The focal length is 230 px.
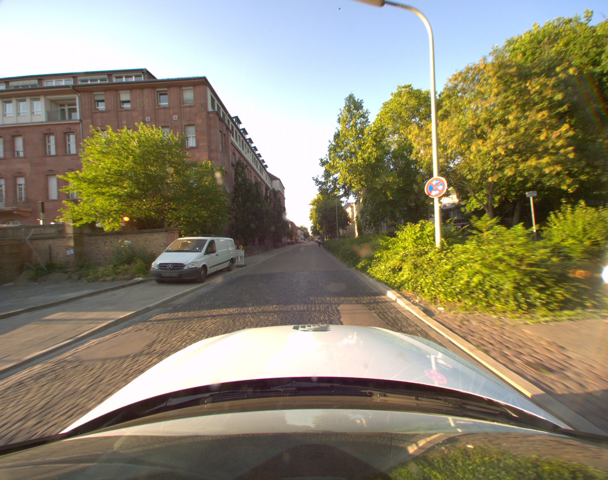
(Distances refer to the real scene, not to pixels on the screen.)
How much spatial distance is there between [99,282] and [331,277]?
10431mm

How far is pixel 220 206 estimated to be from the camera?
1372 centimetres

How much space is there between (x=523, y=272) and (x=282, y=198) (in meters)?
63.7

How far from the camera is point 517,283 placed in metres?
4.29

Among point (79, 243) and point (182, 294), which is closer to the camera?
point (182, 294)

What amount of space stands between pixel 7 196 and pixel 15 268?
21.7 meters

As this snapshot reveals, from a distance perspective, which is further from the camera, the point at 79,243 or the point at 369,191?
the point at 369,191

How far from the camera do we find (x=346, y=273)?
1101cm

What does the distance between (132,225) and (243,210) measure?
523 inches

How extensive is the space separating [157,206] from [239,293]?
967 centimetres

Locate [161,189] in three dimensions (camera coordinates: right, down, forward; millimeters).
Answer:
(-7413, -2477, 11486)

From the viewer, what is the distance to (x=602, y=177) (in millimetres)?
9694

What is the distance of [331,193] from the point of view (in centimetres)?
2298

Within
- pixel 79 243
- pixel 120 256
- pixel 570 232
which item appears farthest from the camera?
pixel 79 243

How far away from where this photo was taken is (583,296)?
164 inches

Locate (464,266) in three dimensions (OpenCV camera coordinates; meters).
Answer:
(3.58, 0.64, 5.21)

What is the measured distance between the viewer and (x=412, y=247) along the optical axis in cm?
855

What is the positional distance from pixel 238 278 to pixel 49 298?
645 cm

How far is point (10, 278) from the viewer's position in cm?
1074

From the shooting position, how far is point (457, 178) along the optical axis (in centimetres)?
1271

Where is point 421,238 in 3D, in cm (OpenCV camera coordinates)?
(453, 1, 907)

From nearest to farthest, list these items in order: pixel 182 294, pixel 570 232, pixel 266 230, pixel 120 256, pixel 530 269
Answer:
pixel 530 269
pixel 182 294
pixel 570 232
pixel 120 256
pixel 266 230

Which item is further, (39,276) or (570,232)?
(39,276)
